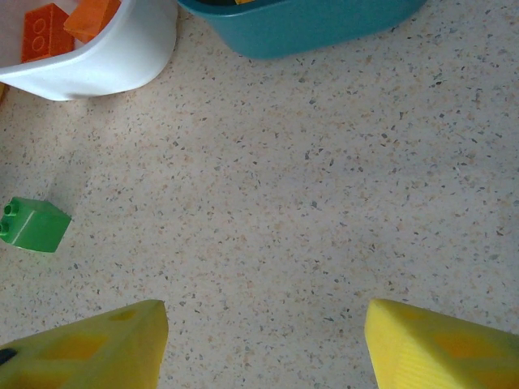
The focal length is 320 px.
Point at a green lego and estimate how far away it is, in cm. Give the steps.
Position in the image: (33, 224)
Edges: (27, 248), (41, 201)
Size in pixels = √((41 − 27)² + (248 − 201)²) = 49 px
Physical size ≈ 3.7 cm
Depth = focal length × physical size ÷ size in pixels = 320 × 3.7 ÷ 49 = 24.2 cm
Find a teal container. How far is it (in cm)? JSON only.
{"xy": [260, 28], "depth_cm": 17.2}
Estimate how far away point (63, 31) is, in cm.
26.3
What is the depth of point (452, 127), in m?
0.18
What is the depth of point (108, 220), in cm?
24.2
